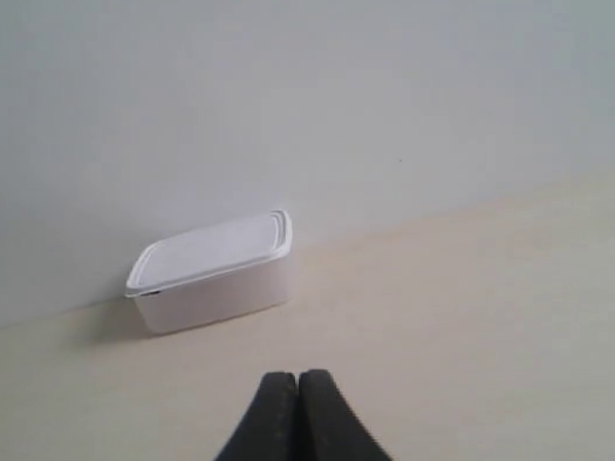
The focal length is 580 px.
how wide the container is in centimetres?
18.2 cm
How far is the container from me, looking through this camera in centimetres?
60.2 cm
